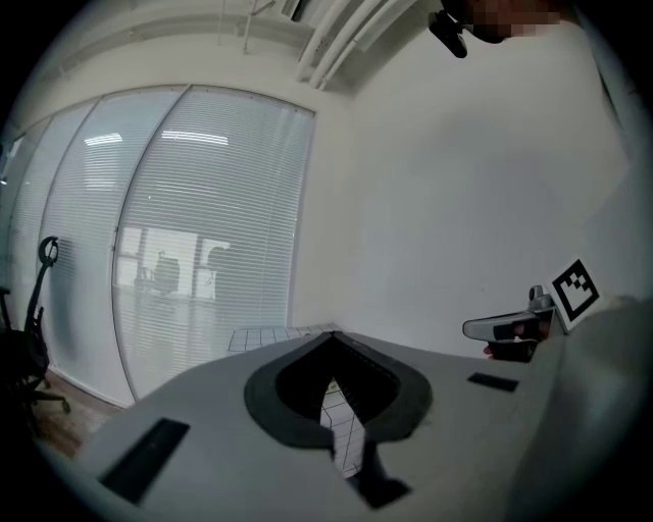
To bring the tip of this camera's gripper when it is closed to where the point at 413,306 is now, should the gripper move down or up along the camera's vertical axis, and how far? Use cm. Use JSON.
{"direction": "down", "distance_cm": 11.5}

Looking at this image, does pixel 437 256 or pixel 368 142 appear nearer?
pixel 437 256

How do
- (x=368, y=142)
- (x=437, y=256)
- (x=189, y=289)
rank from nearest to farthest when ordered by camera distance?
(x=437, y=256) → (x=189, y=289) → (x=368, y=142)

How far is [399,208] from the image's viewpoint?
0.613 m

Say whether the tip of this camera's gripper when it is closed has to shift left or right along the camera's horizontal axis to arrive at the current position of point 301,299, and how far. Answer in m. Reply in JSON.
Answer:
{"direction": "left", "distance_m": 0.164}

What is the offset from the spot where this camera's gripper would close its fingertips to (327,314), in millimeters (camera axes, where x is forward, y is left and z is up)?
(842, 14, -296)

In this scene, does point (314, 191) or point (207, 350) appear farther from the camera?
point (314, 191)

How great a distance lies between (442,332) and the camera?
0.393m

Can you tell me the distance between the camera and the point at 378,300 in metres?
0.660

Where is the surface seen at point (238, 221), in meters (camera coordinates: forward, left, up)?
(0.752, 0.485, 0.208)

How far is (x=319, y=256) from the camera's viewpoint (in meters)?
0.946

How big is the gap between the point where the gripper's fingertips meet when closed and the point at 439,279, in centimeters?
48.4

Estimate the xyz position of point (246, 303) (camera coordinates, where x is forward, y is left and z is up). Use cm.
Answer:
(76.1, 44.1, -23.5)

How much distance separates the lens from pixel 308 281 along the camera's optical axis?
35.71 inches

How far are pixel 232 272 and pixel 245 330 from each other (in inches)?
12.48

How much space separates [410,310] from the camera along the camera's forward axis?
0.510m

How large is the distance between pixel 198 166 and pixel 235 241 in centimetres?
49.5

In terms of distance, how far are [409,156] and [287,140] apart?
0.792 meters

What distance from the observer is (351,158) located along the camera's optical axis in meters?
1.010

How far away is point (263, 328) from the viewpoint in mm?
782

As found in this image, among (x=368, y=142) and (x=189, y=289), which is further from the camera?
(x=368, y=142)

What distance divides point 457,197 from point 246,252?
95.6 centimetres

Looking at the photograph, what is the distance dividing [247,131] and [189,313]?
1134mm

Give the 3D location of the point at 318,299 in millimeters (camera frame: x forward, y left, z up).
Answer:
(931, 57, -242)

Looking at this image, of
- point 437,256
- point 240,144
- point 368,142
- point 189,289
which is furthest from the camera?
point 368,142

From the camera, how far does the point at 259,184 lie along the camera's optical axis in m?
0.800

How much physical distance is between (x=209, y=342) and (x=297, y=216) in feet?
2.857
